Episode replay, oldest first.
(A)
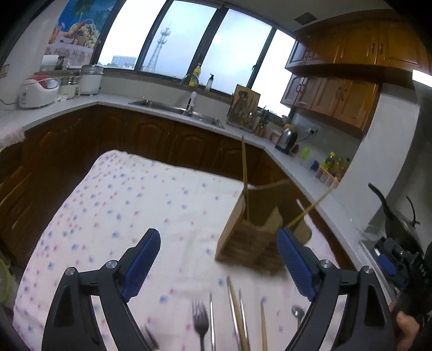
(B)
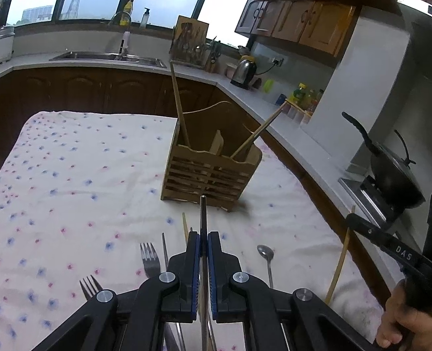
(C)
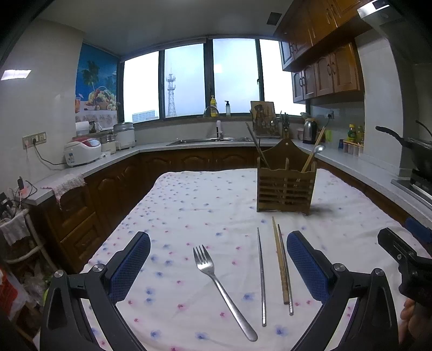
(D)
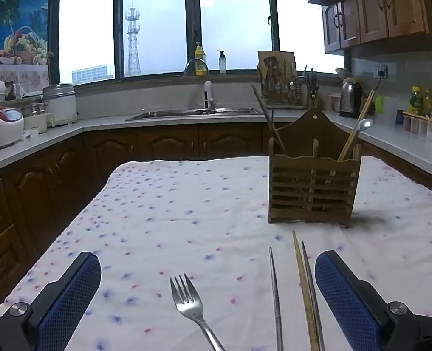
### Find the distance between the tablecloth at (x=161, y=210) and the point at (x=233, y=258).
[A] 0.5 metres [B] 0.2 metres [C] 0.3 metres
B

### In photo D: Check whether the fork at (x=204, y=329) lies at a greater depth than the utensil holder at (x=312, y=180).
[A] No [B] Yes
A

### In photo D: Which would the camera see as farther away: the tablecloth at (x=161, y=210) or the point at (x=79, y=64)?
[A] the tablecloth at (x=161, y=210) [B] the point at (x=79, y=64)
B

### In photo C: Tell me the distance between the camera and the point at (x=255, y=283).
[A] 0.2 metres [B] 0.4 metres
A

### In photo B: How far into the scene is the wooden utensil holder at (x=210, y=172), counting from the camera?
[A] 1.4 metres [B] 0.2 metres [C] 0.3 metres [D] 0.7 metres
C

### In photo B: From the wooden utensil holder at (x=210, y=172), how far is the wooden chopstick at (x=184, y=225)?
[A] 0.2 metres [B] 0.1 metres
B

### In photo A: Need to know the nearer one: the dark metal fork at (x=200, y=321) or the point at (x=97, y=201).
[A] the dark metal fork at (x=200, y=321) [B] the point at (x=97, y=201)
A

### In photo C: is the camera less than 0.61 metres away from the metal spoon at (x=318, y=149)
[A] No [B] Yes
B

